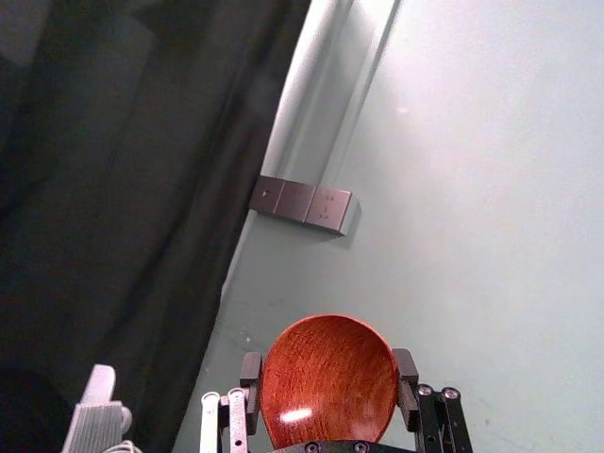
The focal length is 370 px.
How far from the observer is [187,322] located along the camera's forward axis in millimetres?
877

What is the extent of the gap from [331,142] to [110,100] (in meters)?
0.47

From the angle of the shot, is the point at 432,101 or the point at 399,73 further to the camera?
the point at 399,73

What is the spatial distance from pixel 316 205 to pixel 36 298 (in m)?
0.58

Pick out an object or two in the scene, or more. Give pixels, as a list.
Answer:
- spoon bowl (327, 378)

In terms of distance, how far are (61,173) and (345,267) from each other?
0.58 metres

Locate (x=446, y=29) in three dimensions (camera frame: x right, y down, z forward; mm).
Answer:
(309, -420, 783)

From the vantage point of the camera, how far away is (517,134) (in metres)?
0.66

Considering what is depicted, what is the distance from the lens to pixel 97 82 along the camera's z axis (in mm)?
696

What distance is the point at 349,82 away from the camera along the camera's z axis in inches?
34.87

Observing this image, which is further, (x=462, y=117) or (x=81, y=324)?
(x=81, y=324)

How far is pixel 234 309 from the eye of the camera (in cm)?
90.3

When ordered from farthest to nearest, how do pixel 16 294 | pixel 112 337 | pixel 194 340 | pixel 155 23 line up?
pixel 194 340, pixel 112 337, pixel 155 23, pixel 16 294

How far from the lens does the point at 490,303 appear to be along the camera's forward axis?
620mm

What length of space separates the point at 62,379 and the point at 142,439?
22.7cm

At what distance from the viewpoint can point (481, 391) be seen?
1.950 feet

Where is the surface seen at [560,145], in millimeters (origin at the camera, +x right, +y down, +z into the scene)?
(437, -138, 622)

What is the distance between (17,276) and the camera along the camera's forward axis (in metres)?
0.69
